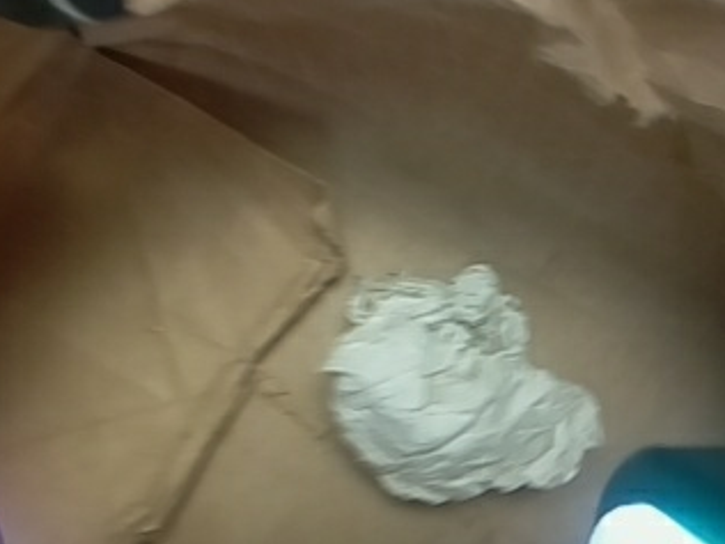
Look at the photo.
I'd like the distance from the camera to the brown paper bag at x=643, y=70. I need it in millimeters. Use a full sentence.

From where the picture was taken, the brown paper bag at x=643, y=70 is about 125mm away.

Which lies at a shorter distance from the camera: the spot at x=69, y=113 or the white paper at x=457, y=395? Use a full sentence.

Out of the spot at x=69, y=113 and the white paper at x=457, y=395, closest to the camera is the white paper at x=457, y=395.

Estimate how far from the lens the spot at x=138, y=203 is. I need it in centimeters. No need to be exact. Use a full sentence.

Measured from the camera, the spot at x=138, y=203 is 21cm away.

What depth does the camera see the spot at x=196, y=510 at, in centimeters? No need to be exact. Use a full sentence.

The distance between the lens and the spot at x=196, y=510 is 20cm.

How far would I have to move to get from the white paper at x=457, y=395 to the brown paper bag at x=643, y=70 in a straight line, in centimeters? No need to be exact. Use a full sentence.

Going straight from the white paper at x=457, y=395 to the brown paper bag at x=643, y=70 covers 8cm.

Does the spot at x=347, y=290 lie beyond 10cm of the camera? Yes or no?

yes

